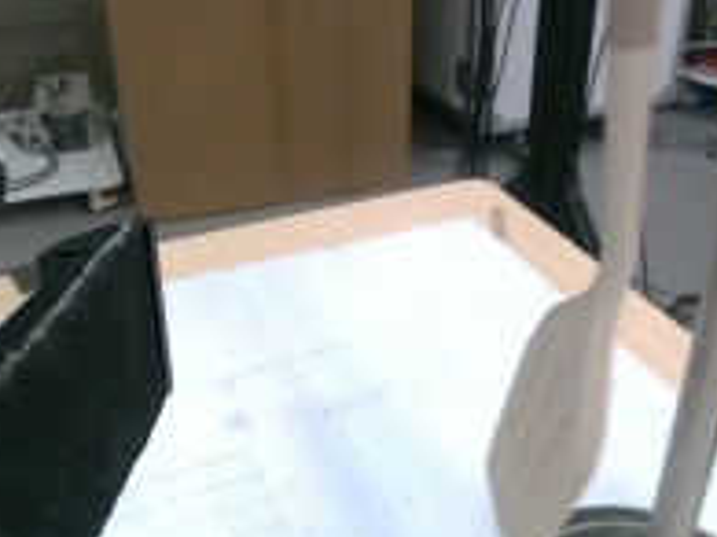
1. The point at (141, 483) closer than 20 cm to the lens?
no
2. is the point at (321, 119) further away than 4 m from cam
no
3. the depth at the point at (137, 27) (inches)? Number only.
70.8
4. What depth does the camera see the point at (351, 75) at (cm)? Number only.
199.9
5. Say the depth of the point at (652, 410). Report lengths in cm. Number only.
49.5
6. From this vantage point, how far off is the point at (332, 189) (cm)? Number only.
213.8
